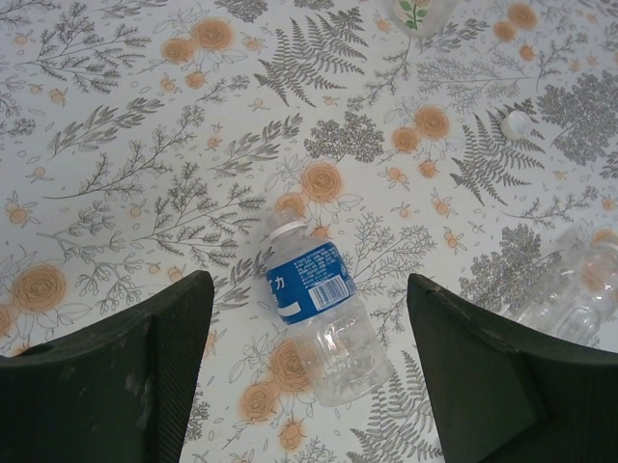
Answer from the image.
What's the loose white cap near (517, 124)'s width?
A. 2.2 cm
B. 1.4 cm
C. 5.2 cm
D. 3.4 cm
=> D
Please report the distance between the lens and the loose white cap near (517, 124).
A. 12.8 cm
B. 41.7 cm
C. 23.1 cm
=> B
